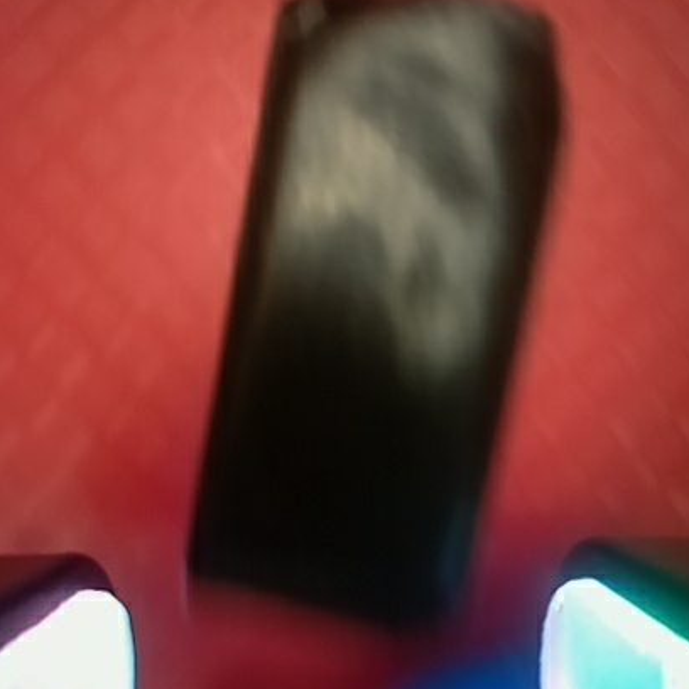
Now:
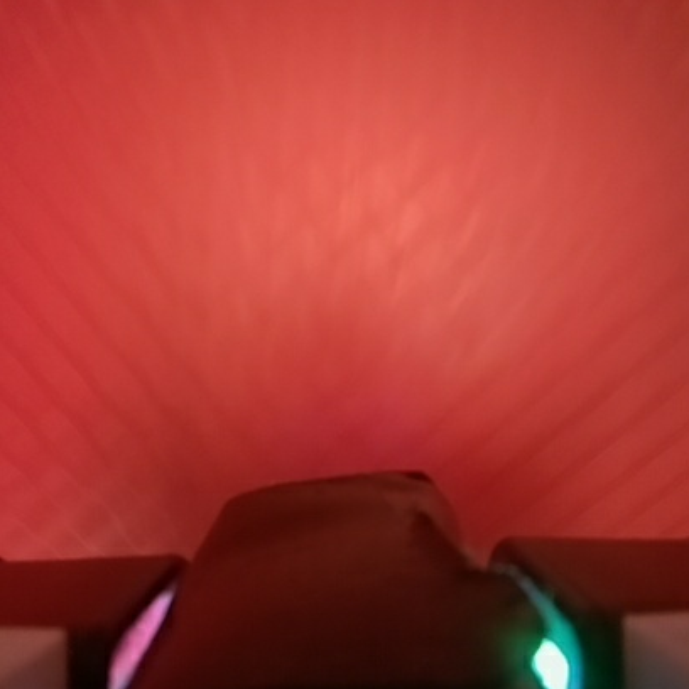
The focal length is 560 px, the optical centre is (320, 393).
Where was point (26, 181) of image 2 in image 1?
out of view
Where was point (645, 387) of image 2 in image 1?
out of view
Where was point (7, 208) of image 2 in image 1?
out of view
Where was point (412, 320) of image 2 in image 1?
out of view
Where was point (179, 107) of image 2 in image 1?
out of view
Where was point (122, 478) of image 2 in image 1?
[91, 183]
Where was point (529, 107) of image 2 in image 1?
out of view
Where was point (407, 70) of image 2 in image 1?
out of view
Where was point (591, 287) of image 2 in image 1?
out of view
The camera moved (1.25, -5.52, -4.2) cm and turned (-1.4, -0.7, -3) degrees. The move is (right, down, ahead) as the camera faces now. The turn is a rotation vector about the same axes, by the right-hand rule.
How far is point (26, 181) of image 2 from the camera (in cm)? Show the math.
In image 1: out of view, so can't triangulate
Depth by eye ≈ 11.5 cm
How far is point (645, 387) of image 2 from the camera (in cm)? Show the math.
In image 1: out of view, so can't triangulate
Depth by eye ≈ 12.0 cm
